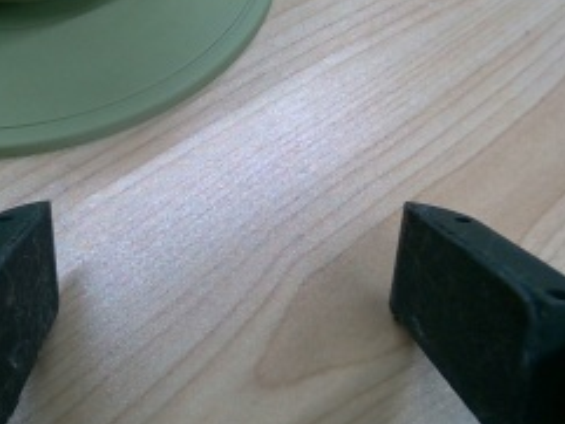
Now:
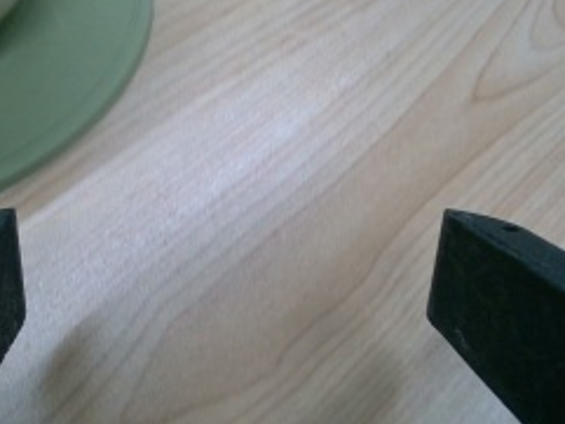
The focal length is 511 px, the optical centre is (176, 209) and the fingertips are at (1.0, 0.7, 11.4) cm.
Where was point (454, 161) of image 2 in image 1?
out of view
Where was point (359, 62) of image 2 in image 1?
[497, 37]
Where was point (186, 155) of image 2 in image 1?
[317, 113]
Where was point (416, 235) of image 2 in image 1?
out of view
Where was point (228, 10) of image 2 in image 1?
out of view
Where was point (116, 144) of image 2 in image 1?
[243, 94]
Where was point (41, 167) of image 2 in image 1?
[166, 110]
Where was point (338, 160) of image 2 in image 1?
[479, 133]
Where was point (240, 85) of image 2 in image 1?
[371, 49]
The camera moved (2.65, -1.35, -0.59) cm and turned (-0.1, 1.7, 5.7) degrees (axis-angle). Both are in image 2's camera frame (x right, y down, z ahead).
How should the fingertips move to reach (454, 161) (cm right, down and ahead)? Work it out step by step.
Same point in image 1: out of view, so can't triangulate
Estimated depth ≈ 13.3 cm
Right of the camera = (x − centre x) × depth / focal length = (454 − 176) × 13.3 / 511 = 7.2 cm
Down from the camera = (y − centre y) × depth / focal length = (161 − 209) × 13.3 / 511 = -1.2 cm
From the fingertips = (right, down, depth) − fingertips = (7.2, -1.2, 13.3) − (1.0, 0.7, 11.4) = (6.2, -1.9, 1.9) cm
Would closing now pinch that exact spot? no
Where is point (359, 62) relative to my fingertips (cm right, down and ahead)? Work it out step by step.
Same point in image 1: (497, 37)
Lens distortion: small
Without the rotation = (497, 37) rotated by (0.1, -1.7, -5.7) degrees = (458, 9)
Shift in x = 458 − 359 = 99 px
Pixels from centre = 458 − 176 = 282 px
Depth = (focal length × move right − pixels from centre × move ahead) / shift = (511 × 2.65 − 282 × (-0.59)) / 99 = (1354.15 − (-166.38)) / 99 = 1520.53 / 99 = 15.4 cm
Right of the camera = (x − centre x) × depth / focal length = (359 − 176) × 15.4 / 511 = 5.5 cm
Down from the camera = (y − centre y) × depth / focal length = (62 − 209) × 15.4 / 511 = -4.4 cm
From the fingertips = (right, down, depth) − fingertips = (5.5, -4.4, 15.4) − (1.0, 0.7, 11.4) = (4.5, -5.1, 4.0) cm
Would closing now pinch that exact spot? no
